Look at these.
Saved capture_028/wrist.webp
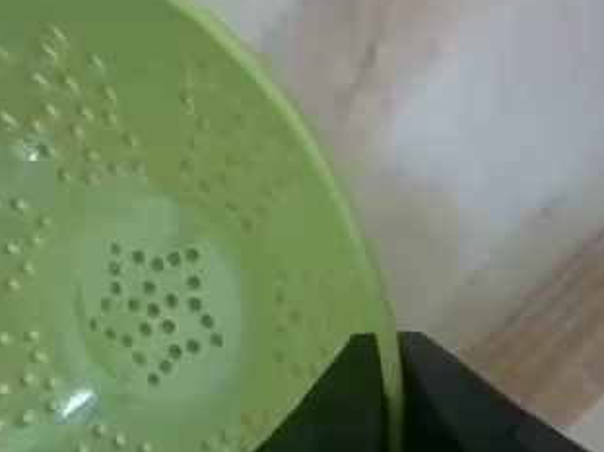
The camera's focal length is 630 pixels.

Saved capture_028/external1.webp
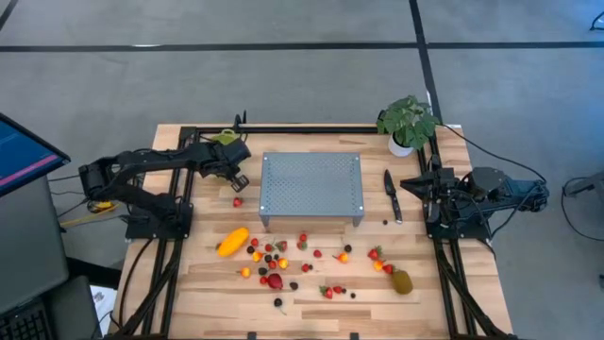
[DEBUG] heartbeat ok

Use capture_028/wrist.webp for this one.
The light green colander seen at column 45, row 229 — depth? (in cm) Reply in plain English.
Depth: 15.5 centimetres.
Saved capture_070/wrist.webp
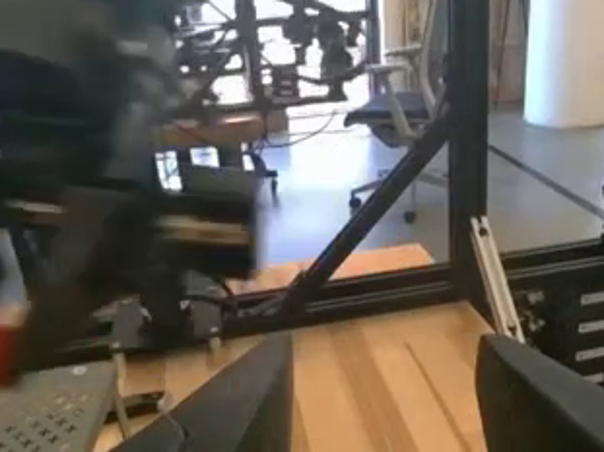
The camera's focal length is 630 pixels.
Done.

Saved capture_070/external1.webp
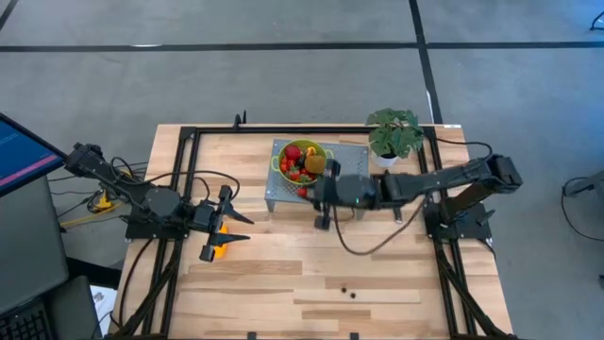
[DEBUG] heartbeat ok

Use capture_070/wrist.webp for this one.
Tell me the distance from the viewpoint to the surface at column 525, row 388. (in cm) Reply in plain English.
It's about 8.3 centimetres away.
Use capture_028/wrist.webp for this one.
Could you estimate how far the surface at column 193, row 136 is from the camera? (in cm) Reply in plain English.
About 13.1 centimetres from the camera.
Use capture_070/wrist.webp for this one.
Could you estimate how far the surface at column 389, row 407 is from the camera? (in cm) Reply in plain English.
It's 58.3 centimetres away.
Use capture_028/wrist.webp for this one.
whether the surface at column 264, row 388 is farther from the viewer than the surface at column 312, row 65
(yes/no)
No
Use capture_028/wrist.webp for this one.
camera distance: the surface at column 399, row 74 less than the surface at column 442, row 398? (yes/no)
No
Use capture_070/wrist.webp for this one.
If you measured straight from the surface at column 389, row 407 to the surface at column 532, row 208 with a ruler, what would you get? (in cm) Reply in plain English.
They're about 290.6 centimetres apart.
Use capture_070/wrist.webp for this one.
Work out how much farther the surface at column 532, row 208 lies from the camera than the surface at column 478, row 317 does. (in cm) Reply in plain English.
252.3 centimetres, approximately.
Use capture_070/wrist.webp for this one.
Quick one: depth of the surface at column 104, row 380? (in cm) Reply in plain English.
That's 43.6 centimetres.
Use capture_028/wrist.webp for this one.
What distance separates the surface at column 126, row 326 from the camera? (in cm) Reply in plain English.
The depth is 15.8 centimetres.
